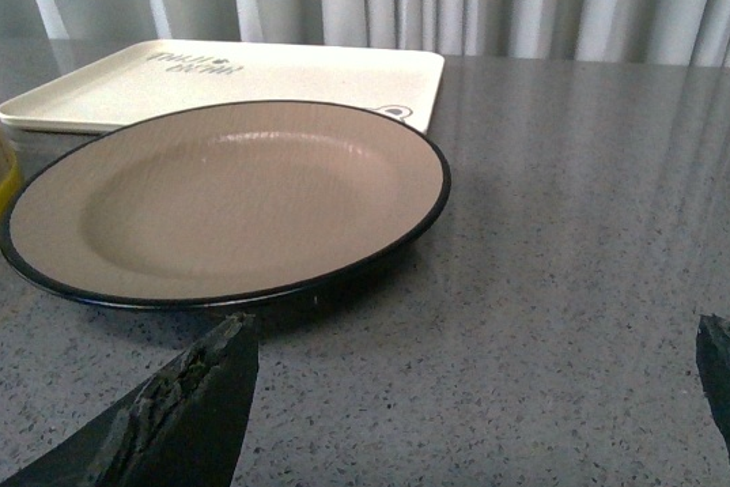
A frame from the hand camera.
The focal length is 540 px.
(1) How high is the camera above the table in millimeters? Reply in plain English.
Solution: The camera is at 182 millimeters.
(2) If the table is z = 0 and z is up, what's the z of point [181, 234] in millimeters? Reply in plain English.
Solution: Its height is 18 millimeters.
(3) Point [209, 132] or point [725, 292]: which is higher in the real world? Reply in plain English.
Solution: It's point [209, 132].
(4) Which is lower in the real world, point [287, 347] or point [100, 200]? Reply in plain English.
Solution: It's point [287, 347].
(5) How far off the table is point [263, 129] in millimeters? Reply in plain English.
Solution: It's 39 millimeters up.
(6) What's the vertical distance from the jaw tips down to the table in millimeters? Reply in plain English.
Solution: I'd estimate 112 millimeters.
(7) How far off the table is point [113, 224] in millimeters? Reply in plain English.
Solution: It's 29 millimeters up.
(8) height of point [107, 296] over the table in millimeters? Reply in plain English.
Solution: It's 49 millimeters up.
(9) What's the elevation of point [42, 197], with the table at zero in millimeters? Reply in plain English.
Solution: Its height is 46 millimeters.
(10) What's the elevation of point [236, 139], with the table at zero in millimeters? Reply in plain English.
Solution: It's 35 millimeters up.
